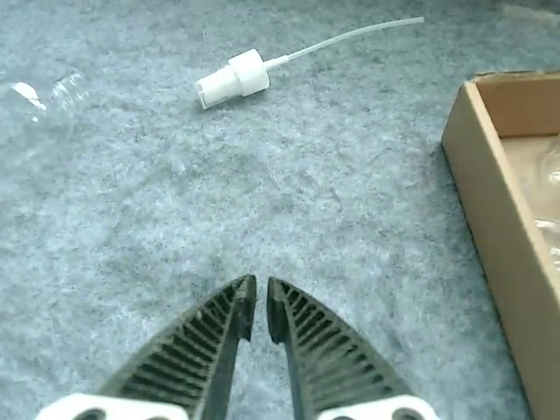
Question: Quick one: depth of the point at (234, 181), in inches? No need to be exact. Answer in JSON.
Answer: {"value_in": 8}

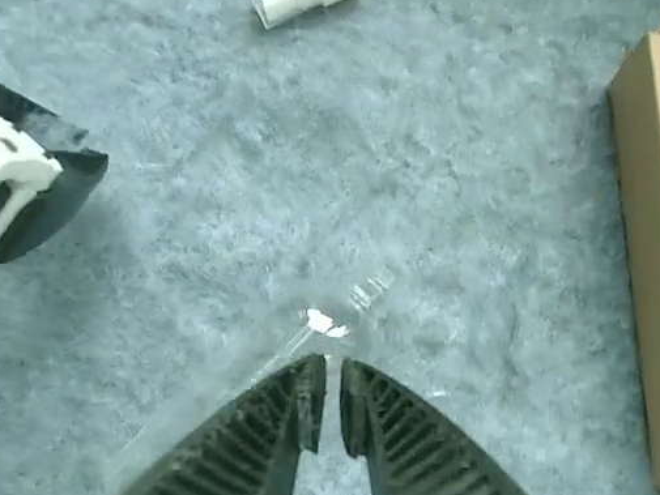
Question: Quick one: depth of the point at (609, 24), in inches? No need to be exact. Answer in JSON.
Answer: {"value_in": 9}

